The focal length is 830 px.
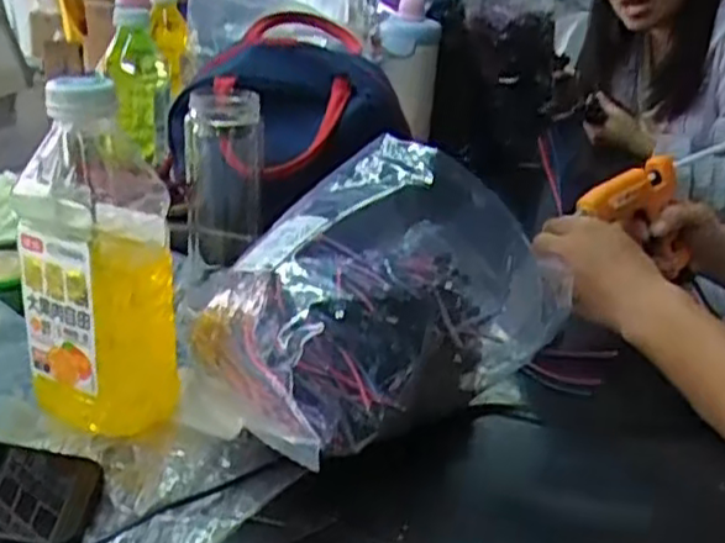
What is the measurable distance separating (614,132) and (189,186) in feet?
3.046

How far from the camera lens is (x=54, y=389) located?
1.808ft

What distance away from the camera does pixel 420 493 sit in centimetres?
50.8

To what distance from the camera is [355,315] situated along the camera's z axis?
1.686ft

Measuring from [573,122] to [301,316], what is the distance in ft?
3.266

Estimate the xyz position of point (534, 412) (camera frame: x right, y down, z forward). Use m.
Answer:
(0.125, 0.103, 0.602)

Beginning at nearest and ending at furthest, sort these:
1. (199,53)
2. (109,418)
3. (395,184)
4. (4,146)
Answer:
(109,418)
(395,184)
(199,53)
(4,146)

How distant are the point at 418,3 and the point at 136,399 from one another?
851 millimetres

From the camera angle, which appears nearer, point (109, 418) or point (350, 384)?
point (350, 384)

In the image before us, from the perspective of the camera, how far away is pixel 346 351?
0.506 meters

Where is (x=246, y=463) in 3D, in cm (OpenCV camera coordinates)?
(-7.3, 12.2, 52.2)

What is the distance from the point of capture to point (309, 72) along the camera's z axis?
0.812 metres

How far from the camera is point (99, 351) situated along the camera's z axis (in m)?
0.522

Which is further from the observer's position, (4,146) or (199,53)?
(4,146)

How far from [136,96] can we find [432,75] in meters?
0.453

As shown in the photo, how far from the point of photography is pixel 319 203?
0.591 m

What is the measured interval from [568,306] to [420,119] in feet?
2.244

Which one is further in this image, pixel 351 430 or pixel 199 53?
pixel 199 53

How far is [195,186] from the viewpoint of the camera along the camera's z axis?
0.737 metres

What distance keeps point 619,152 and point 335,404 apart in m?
1.165

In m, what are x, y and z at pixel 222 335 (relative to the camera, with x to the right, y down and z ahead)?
(-0.089, 0.041, 0.525)

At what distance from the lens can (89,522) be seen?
47.3 centimetres

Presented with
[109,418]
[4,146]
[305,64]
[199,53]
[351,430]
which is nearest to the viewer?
[351,430]
